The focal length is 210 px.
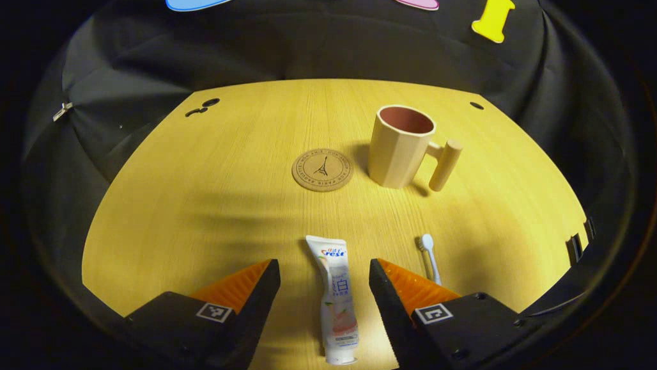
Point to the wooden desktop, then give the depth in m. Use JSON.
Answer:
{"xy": [206, 206], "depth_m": 0.252}

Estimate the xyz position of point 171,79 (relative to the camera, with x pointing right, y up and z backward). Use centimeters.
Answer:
(-51.3, 37.9, -43.3)

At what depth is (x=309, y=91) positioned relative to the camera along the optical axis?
1.640 feet

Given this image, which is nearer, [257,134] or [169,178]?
[169,178]

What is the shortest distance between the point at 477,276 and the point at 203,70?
0.831 meters

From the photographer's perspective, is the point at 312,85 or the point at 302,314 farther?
the point at 312,85

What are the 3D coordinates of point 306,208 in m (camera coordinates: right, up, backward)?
(-0.028, -0.034, -0.260)

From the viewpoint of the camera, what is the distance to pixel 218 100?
471 mm

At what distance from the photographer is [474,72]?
0.477 metres

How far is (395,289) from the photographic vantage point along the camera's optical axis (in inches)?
3.96

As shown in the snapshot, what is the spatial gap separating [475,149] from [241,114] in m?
0.530

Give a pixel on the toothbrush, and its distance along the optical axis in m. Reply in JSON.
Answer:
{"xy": [427, 253], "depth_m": 0.216}

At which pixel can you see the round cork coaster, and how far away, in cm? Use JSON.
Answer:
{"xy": [322, 170], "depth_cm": 30.3}

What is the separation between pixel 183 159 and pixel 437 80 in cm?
77.4

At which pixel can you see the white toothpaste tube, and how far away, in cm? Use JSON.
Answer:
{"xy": [337, 302], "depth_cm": 16.6}

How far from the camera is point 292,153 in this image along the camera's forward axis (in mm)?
329

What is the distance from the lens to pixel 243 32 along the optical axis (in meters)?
0.368

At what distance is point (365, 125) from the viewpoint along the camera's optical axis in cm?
39.4

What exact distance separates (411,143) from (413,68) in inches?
19.48

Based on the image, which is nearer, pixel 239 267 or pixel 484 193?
pixel 239 267

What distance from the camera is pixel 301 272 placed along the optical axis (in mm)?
202

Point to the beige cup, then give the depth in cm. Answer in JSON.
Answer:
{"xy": [397, 151], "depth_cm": 23.3}
